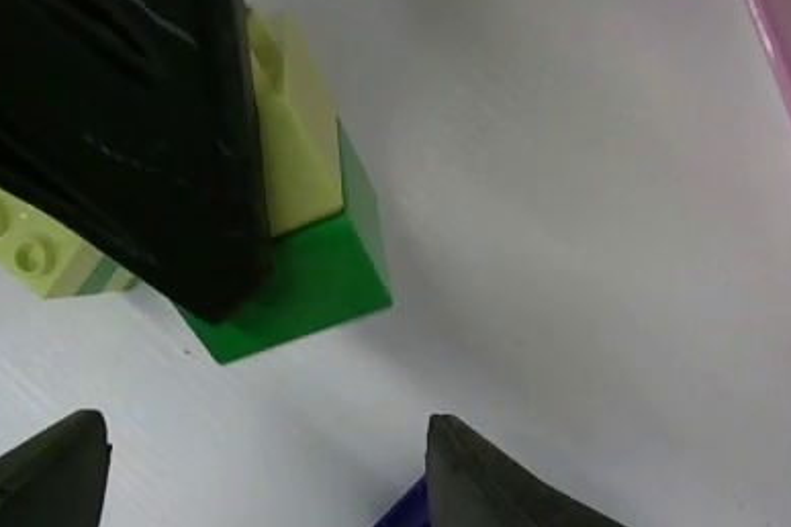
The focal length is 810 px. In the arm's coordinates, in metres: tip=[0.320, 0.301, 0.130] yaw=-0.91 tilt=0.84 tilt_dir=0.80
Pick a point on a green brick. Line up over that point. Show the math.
Green brick: pixel (328, 278)
Going straight down, the gripper lands at: (332, 372)
Gap right in the picture ≈ 0.016 m
Gap up in the picture ≈ 0.028 m
Picture right, in the arm's axes = (cos(yaw), sin(yaw)) = (cos(-0.91), sin(-0.91)) = (0.614, -0.790)
Picture up, in the arm's axes = (-sin(yaw), cos(yaw)) = (0.790, 0.614)
Move = gap right × picture right + gap up × picture up = 0.016 × (0.614, -0.790) + 0.028 × (0.790, 0.614) = (0.032, 0.005) m
New position = tip + move = (0.320, 0.301) + (0.032, 0.005) = (0.352, 0.306) m
Length of the move = √(0.032² + 0.005²) = 0.032 m
Lined up before the move (within 0.02 m)? 0.032 ≥ 0.02, so no
